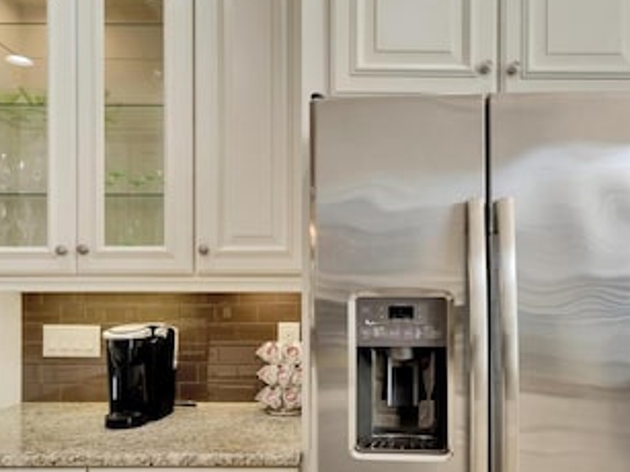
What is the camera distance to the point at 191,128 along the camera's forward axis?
2.00 m

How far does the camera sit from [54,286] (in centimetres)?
203

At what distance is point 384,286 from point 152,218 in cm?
92

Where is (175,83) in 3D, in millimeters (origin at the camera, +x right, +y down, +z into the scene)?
(-417, -460, 2008)

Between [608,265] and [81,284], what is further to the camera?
[81,284]

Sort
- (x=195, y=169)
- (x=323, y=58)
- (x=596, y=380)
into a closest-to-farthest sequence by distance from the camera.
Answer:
(x=596, y=380)
(x=323, y=58)
(x=195, y=169)

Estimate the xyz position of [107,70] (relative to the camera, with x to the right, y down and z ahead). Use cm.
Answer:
(-63, -50, 205)

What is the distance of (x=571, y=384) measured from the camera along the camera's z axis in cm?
133

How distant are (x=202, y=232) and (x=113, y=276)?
0.31 meters

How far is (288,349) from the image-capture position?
6.89 ft

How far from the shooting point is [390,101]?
145 centimetres

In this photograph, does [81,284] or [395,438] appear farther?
[81,284]

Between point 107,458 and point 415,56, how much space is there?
130 centimetres

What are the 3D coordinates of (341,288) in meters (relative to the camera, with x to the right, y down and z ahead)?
(0.06, 0.12, 1.42)

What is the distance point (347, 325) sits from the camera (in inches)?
55.5

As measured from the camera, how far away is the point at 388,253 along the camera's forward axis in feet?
4.63

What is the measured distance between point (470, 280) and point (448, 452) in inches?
15.4

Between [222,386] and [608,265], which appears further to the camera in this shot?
[222,386]

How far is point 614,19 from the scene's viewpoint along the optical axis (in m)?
1.58

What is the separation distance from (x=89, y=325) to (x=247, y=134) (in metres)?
0.94

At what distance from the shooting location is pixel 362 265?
1.42 m

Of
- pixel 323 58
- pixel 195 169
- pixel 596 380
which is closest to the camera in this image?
pixel 596 380

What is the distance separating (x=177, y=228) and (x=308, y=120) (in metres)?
0.60
